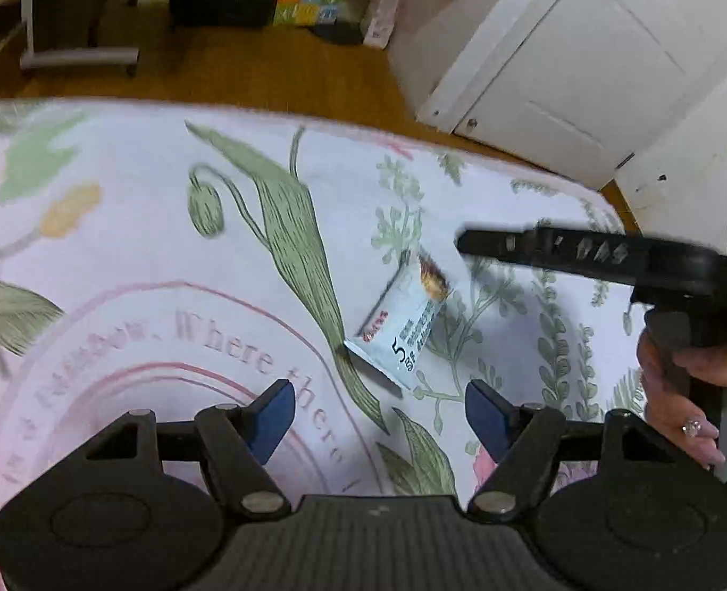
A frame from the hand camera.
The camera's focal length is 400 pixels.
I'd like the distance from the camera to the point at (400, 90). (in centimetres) Depth: 128.0 centimetres.
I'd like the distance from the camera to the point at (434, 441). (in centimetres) Depth: 22.4 centimetres.
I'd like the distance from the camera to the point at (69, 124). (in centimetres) Depth: 22.7 centimetres.
